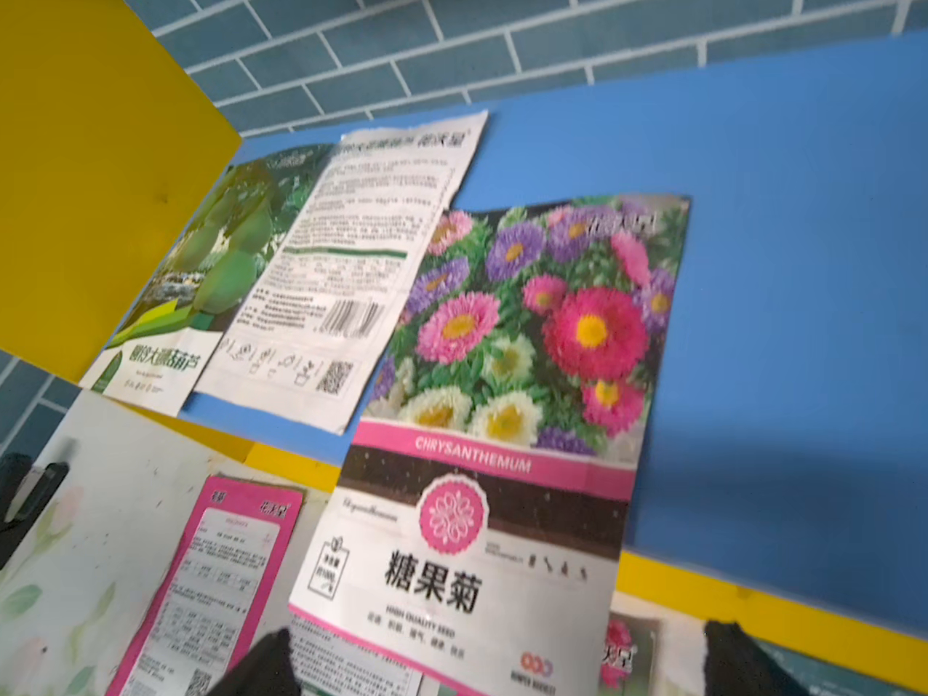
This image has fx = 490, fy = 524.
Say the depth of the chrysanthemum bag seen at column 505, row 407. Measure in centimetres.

Looks like 17.7 cm.

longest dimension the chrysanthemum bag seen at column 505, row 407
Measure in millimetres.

172 mm.

